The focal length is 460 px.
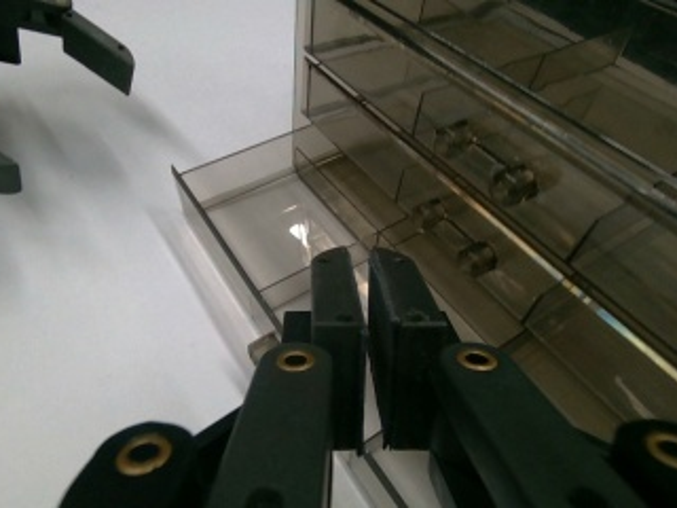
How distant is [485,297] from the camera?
17.2cm

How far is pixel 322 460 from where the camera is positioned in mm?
50

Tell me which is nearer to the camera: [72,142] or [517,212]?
[517,212]

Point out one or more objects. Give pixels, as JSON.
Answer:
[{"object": "small knob", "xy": [263, 346]}]

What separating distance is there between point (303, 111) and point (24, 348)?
0.162m

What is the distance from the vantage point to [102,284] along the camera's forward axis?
20.1 cm

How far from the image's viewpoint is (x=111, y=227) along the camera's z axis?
224 mm

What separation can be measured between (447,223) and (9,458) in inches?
6.87

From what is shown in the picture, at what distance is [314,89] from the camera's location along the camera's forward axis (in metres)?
0.215

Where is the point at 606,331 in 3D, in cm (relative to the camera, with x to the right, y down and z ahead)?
(7.7, 2.2, 13.5)

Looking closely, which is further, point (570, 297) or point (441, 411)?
point (570, 297)

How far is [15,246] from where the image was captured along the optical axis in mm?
210

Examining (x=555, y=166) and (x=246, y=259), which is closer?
(x=555, y=166)

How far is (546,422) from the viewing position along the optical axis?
56 millimetres

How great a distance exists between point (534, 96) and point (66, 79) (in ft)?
0.999

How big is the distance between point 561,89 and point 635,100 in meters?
0.041

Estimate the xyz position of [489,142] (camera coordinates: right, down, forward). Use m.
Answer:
(0.046, -0.034, 0.143)

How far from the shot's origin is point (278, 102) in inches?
12.15
